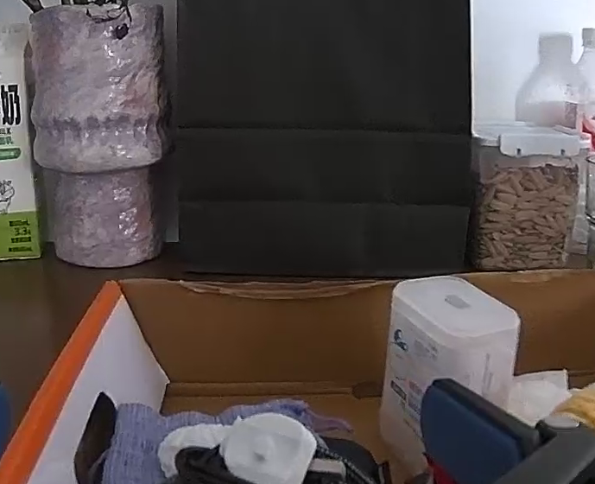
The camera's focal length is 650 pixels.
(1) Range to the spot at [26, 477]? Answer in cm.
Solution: 18.1
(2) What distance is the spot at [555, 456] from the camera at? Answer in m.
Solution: 0.086
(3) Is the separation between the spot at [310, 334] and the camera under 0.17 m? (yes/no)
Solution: No
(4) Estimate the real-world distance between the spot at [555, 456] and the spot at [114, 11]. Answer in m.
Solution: 0.516
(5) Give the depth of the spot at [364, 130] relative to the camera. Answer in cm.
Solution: 54.0
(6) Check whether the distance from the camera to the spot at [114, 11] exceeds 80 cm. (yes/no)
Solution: No
